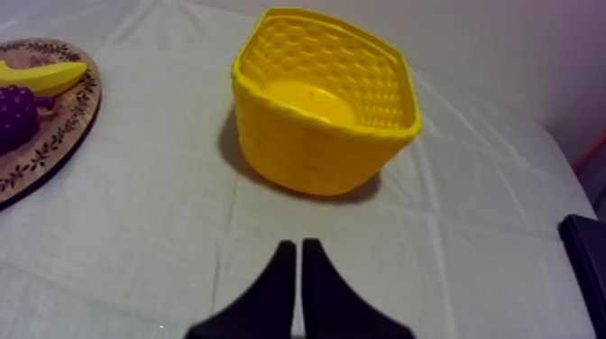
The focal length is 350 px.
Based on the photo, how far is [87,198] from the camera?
0.261 meters

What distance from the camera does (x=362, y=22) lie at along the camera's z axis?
58.9 cm

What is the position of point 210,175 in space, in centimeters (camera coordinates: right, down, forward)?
(-9.7, 0.5, 32.4)

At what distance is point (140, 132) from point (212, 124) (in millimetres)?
80

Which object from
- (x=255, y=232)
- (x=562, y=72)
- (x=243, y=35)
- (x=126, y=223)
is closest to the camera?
(x=126, y=223)

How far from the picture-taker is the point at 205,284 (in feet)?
0.827

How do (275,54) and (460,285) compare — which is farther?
(275,54)

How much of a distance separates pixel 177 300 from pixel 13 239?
15.4cm

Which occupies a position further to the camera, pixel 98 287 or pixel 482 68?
pixel 482 68

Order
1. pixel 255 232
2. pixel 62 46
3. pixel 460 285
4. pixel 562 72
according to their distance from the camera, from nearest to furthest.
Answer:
pixel 255 232 → pixel 460 285 → pixel 62 46 → pixel 562 72

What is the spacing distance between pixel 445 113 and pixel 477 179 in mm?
146

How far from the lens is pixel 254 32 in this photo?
0.329 meters

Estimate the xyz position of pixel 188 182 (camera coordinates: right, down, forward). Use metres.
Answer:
(-0.115, 0.011, 0.310)

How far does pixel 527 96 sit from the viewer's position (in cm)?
67.7

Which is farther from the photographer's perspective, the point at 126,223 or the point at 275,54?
the point at 275,54

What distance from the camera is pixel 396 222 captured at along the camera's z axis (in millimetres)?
359

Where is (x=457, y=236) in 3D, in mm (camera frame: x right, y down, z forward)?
(167, 76, 374)

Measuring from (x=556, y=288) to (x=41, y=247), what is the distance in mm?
578

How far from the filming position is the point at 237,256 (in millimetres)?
279

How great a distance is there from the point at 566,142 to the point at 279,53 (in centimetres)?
80.3

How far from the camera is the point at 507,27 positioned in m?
0.577

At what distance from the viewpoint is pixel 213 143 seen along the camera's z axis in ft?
1.154

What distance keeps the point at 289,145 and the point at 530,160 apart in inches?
20.23
